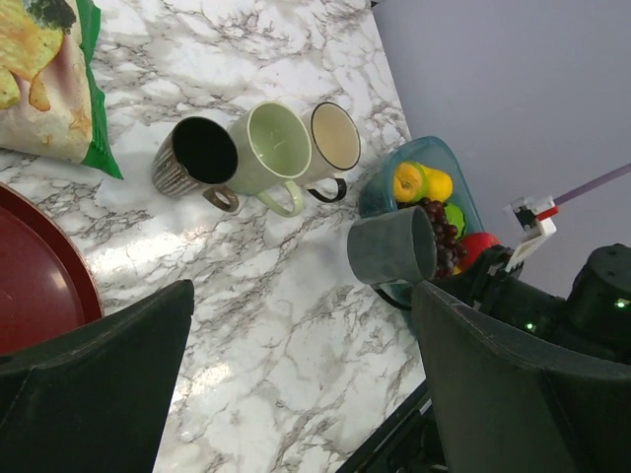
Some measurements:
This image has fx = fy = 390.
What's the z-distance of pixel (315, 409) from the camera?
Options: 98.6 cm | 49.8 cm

49.8 cm

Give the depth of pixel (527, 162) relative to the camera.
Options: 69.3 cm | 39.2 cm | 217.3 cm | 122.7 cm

69.3 cm

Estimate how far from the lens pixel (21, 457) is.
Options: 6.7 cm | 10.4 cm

6.7 cm

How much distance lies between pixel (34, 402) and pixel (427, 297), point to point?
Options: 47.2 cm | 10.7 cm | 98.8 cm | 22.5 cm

10.7 cm

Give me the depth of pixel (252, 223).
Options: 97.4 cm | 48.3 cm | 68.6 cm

48.3 cm

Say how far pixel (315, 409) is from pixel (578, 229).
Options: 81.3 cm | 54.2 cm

54.2 cm

